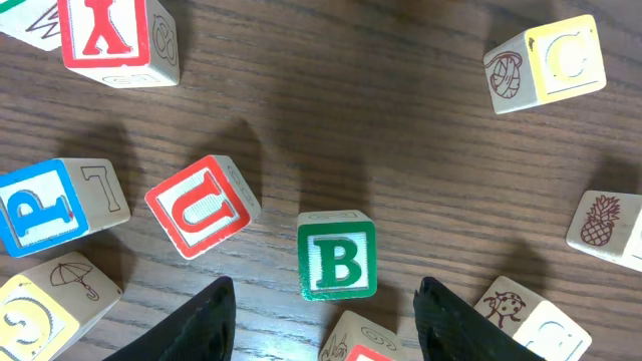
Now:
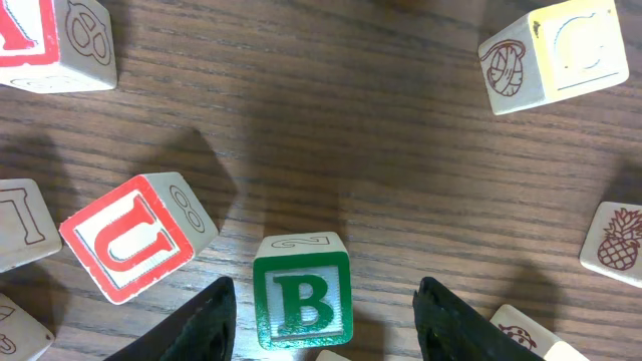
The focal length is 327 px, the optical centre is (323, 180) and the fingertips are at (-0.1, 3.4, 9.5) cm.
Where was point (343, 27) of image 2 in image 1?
[370, 37]
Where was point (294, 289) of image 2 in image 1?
[330, 251]
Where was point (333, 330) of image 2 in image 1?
[361, 285]
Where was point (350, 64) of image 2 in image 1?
[375, 69]
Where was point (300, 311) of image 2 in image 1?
[335, 269]
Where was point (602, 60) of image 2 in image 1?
[584, 70]
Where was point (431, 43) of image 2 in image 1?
[444, 52]
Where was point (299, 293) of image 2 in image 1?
[335, 254]
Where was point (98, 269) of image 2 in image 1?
[174, 230]
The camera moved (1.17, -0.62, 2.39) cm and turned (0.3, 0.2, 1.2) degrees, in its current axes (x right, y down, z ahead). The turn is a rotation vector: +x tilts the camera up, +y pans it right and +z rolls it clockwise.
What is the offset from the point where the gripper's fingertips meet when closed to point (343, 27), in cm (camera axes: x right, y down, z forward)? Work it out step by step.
Match in image 1: (370, 37)
Lens distortion: small
Without the rotation = (370, 37) rotated by (-0.3, -0.2, -1.2) degrees = (366, 38)
Disparity in x = 366 − 343 = 23 px
Pixels from centre = 366 − 323 = 43 px
Depth = (focal length × move right − pixels from centre × move ahead) ÷ disparity = (327 × 1.17 − 43 × 2.39) ÷ 23 = (382.59 − 102.77) ÷ 23 = 279.82 ÷ 23 = 12.2 cm
Right of the camera = (x − centre x) × depth ÷ focal length = (343 − 323) × 12.2 ÷ 327 = 0.7 cm
Down from the camera = (y − centre y) × depth ÷ focal length = (27 − 180) × 12.2 ÷ 327 = -5.7 cm
Offset = (right, down, depth) − fingertips = (0.7, -5.7, 12.2) − (-0.1, 3.4, 9.5) = (0.8, -9.1, 2.7) cm
Between the fingers? no
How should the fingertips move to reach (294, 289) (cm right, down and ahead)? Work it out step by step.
Match in image 1: (330, 251)
Lens distortion: small
Without the rotation = (330, 251) rotated by (-0.3, -0.2, -1.2) degrees = (330, 253)
Disparity in x = 330 − 294 = 36 px
Pixels from centre = 330 − 323 = 7 px
Depth = (focal length × move right − pixels from centre × move ahead) ÷ disparity = (327 × 1.17 − 7 × 2.39) ÷ 36 = (382.59 − 16.73) ÷ 36 = 365.86 ÷ 36 = 10.2 cm
Right of the camera = (x − centre x) × depth ÷ focal length = (294 − 323) × 10.2 ÷ 327 = -0.9 cm
Down from the camera = (y − centre y) × depth ÷ focal length = (289 − 180) × 10.2 ÷ 327 = 3.4 cm
Offset = (right, down, depth) − fingertips = (-0.9, 3.4, 10.2) − (-0.1, 3.4, 9.5) = (-0.8, 0.0, 0.7) cm
Between the fingers? maybe
